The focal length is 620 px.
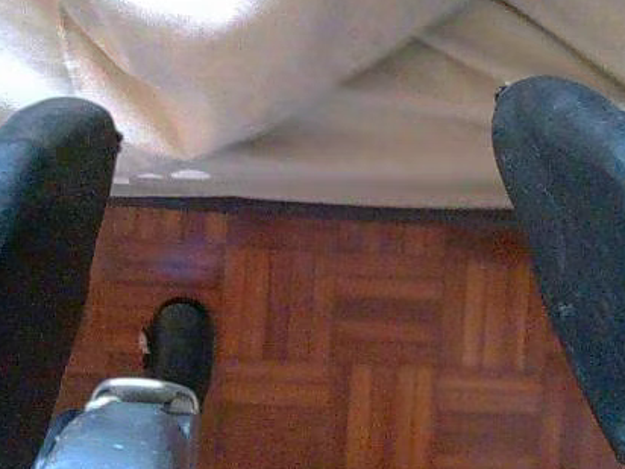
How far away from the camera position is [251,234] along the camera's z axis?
0.659 metres

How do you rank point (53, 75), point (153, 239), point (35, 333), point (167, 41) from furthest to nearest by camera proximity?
point (153, 239) → point (53, 75) → point (167, 41) → point (35, 333)

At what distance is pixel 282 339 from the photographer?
0.677 metres

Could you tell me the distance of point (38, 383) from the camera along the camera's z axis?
0.234 ft

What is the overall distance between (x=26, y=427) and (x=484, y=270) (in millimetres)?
653

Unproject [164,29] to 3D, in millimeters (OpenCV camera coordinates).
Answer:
(-39, -53, 154)

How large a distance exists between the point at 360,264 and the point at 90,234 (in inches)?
23.27

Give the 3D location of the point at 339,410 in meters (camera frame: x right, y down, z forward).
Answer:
(0.028, 0.195, 0.690)

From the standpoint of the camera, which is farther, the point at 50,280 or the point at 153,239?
the point at 153,239

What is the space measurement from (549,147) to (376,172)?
0.198 metres

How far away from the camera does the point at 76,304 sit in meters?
0.082

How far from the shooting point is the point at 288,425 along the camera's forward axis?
27.04 inches

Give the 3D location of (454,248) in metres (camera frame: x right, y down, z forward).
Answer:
(0.155, 0.015, 0.676)

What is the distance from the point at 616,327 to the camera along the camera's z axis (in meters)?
0.070

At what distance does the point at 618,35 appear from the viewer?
0.758ft

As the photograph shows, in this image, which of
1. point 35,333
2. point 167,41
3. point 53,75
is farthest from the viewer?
point 53,75

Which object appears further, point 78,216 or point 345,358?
point 345,358

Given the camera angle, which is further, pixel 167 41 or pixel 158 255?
pixel 158 255

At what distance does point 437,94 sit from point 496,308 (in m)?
0.491

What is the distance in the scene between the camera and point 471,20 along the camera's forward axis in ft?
0.739

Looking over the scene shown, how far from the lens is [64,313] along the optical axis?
3.05 inches

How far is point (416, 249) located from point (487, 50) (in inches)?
17.59
